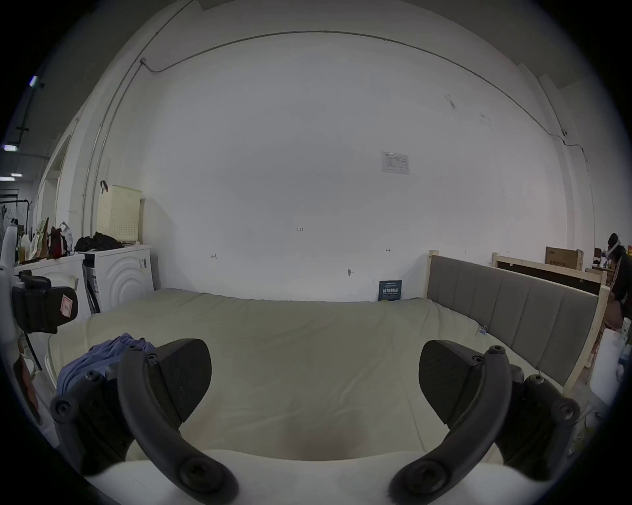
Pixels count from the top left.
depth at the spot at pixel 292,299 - 1.284 metres
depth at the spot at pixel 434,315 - 0.839 metres
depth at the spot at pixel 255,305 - 1.063 metres
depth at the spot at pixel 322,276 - 1.273 metres
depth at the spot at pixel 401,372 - 0.488 metres
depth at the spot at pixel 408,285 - 1.276 metres
